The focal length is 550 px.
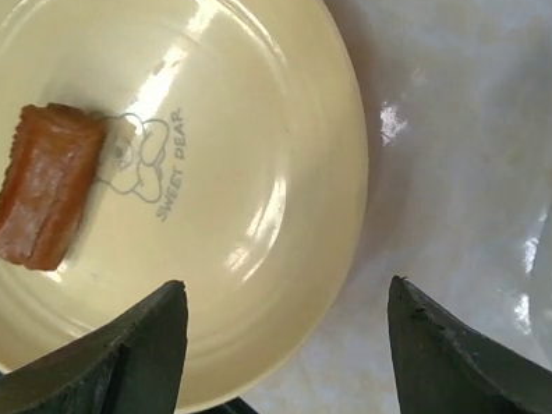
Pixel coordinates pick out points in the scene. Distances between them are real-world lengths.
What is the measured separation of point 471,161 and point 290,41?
3.01 inches

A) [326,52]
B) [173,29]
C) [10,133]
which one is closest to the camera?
[326,52]

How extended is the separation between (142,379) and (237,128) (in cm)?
12.3

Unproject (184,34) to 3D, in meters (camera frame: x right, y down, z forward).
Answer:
(-0.034, -0.065, 0.207)

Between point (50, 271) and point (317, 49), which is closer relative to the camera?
point (317, 49)

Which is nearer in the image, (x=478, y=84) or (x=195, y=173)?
(x=478, y=84)

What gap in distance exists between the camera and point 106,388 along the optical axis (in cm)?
8.5

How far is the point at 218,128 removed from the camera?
21.2cm

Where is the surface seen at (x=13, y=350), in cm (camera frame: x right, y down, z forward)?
(-11.0, 6.0, 23.2)

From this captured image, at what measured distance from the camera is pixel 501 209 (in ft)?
0.631

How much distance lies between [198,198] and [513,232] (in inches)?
4.71

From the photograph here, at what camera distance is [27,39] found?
0.222 m

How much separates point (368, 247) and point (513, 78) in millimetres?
79

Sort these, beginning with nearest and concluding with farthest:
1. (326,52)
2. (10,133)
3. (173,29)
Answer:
(326,52)
(173,29)
(10,133)

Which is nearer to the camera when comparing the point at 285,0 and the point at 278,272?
the point at 285,0

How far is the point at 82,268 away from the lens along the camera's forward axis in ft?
0.783

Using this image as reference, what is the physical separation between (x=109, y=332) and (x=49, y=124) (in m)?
0.130

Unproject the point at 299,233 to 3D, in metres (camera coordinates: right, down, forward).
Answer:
(0.009, 0.010, 0.206)

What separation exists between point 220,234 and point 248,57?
0.226 ft

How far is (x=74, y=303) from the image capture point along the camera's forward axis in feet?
0.787

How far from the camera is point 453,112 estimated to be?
0.627 ft

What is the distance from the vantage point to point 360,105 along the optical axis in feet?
0.573

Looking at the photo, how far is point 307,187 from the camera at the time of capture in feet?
0.656
